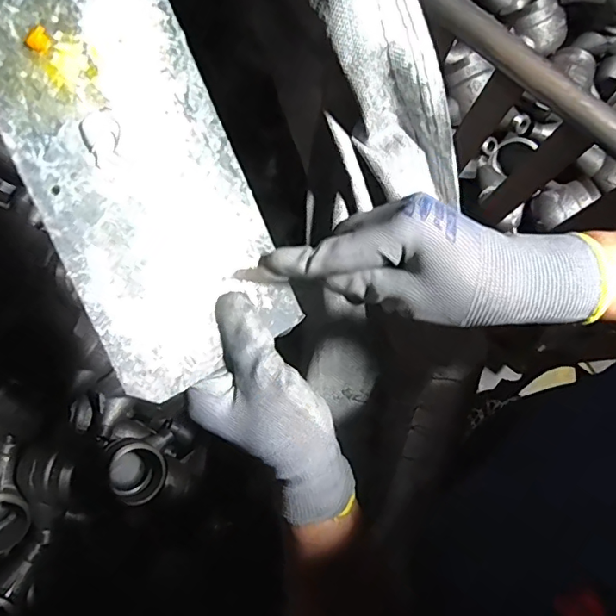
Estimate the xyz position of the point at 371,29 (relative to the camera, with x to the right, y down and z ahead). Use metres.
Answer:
(0.051, -0.223, 0.399)

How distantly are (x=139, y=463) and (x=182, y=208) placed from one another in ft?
2.05

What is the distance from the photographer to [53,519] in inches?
26.04

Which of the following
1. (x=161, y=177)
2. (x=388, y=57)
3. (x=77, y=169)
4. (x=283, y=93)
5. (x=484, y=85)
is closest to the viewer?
(x=77, y=169)

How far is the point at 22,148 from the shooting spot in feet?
0.77

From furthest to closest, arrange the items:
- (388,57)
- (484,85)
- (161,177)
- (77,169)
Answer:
(484,85), (388,57), (161,177), (77,169)

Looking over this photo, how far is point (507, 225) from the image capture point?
84.5cm

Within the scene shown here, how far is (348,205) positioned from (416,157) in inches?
3.13

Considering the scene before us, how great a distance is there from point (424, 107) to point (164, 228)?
0.954 feet

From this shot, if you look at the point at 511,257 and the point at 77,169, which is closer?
the point at 77,169

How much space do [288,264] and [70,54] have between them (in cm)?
16.1

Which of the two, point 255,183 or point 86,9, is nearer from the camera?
point 86,9

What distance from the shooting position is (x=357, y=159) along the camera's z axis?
481 mm

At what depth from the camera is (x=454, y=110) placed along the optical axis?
2.523 feet

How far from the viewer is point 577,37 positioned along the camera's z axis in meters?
0.85

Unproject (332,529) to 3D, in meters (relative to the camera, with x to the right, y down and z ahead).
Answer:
(0.014, 0.132, 0.298)

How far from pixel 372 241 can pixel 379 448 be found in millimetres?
322

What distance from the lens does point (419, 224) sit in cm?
26.7

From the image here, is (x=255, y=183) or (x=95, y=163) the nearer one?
(x=95, y=163)

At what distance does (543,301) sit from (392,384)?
0.27 m

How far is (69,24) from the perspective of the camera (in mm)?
255

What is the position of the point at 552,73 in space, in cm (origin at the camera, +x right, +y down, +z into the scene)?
(25.4, -24.4, 53.0)

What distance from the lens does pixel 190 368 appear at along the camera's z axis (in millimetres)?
274
